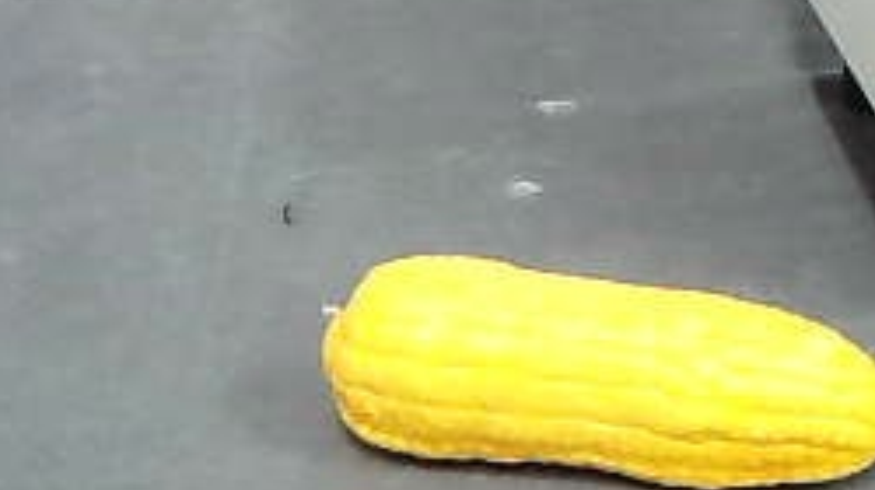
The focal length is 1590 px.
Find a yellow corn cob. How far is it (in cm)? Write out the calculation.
Position in the image: (467, 358)
Opposite edges: (604, 467), (625, 286)
Size in the image = sqrt((625 - 604)^2 + (467 - 286)^2) = 182 px
Physical size ≈ 4.2 cm
Distance from the camera = focal length * physical size / size in the image = 1590 * 4.2 / 182 = 36.7 cm
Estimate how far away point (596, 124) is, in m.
0.559
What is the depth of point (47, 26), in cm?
66.0
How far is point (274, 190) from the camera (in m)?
0.519
